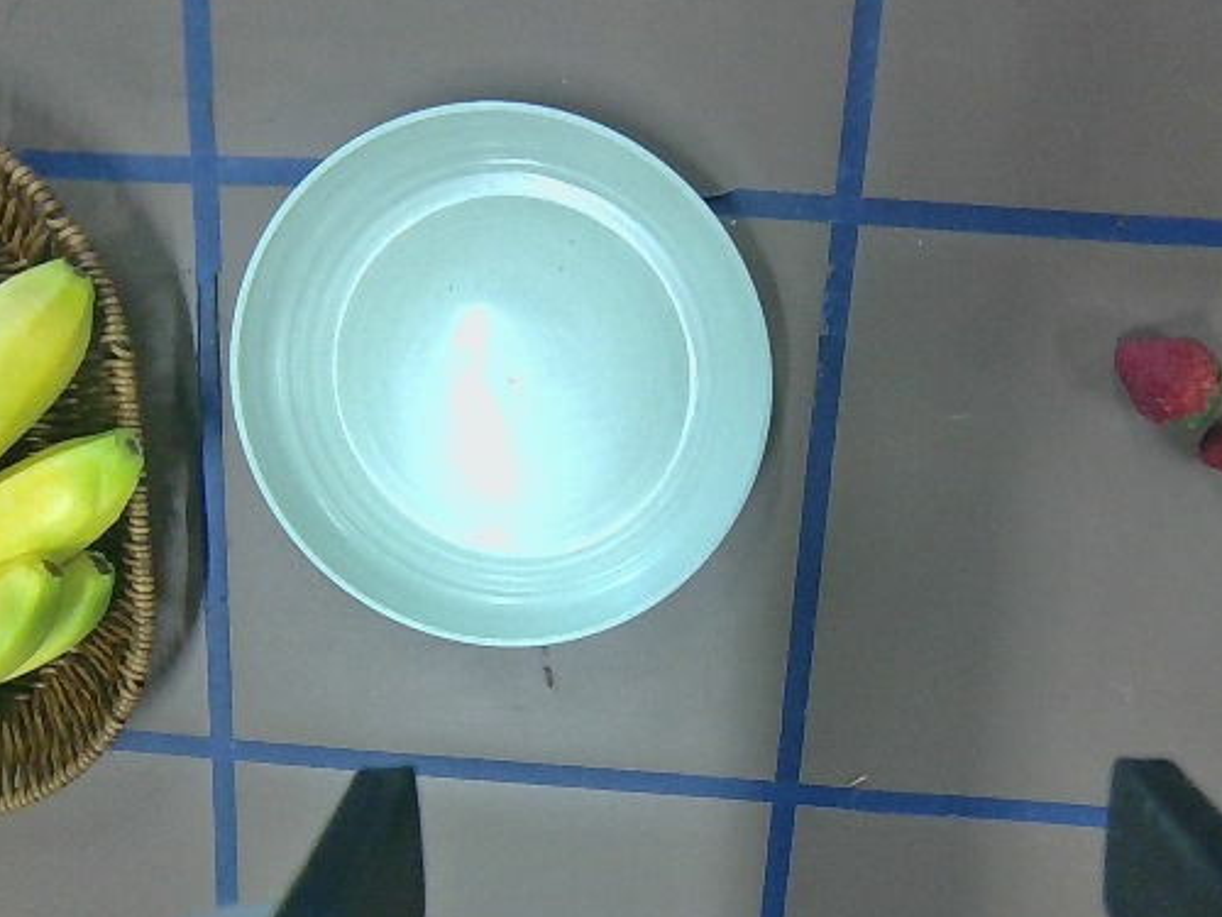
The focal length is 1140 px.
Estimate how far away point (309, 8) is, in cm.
40.8
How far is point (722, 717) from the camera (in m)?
0.472
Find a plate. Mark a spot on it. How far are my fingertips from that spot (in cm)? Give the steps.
Where the fingertips would meet: pixel (761, 787), depth ≈ 15.9 cm
Plate: pixel (504, 390), depth ≈ 43.3 cm
Ahead = object depth - fingertip depth = 43.3 - 15.9 = 27.4 cm
Right of the fingertips ≈ -7.8 cm
Down from the fingertips ≈ -8.4 cm
Distance = sqrt(ahead^2 + right^2 + down^2) = sqrt(27.4^2 + (-7.8)^2 + (-8.4)^2) = 29.7 cm
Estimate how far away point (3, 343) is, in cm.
37.1
